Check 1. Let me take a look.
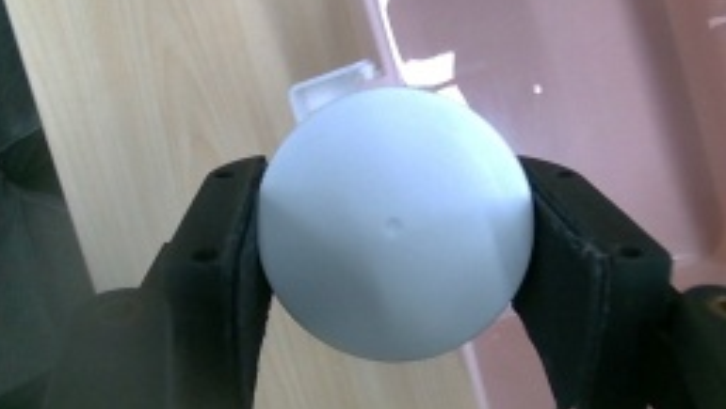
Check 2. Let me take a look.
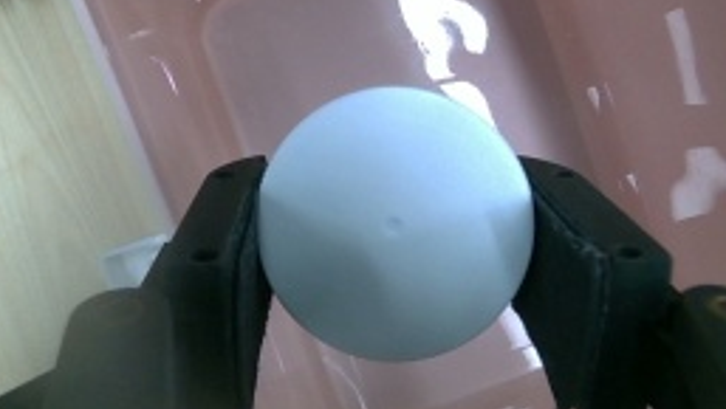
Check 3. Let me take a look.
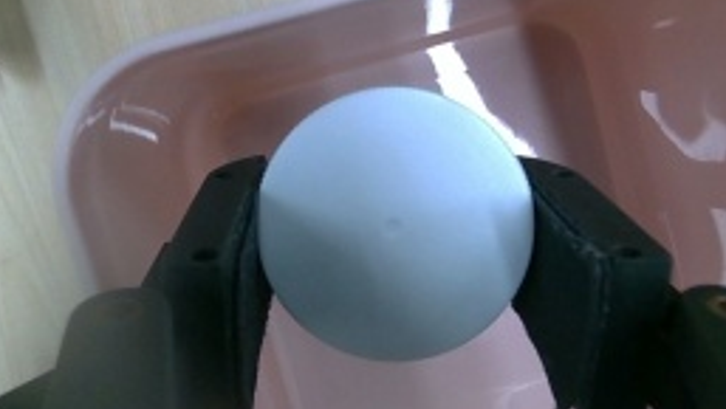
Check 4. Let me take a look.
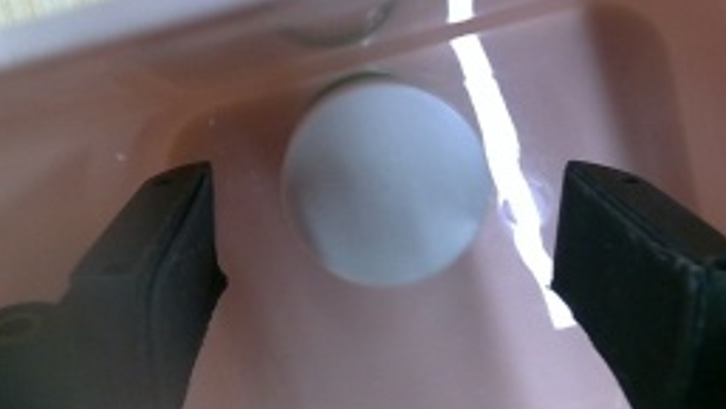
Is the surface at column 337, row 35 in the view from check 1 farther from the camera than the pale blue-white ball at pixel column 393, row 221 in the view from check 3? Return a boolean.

true

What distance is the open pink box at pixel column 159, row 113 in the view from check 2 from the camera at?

approx. 16.4 cm

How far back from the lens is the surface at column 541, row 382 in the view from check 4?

approx. 19.0 cm

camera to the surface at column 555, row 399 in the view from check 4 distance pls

approx. 19.1 cm

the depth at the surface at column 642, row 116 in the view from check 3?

approx. 23.2 cm

